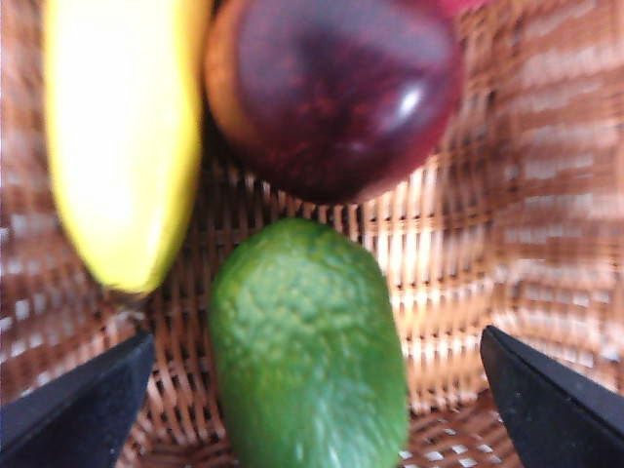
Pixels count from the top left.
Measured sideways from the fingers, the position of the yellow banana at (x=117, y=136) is two inches to the left.
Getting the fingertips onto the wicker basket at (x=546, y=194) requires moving three inches to the right, one inch up and one inch forward.
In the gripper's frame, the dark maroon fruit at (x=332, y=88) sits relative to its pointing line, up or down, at three inches up.
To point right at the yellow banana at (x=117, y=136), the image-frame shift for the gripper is up.
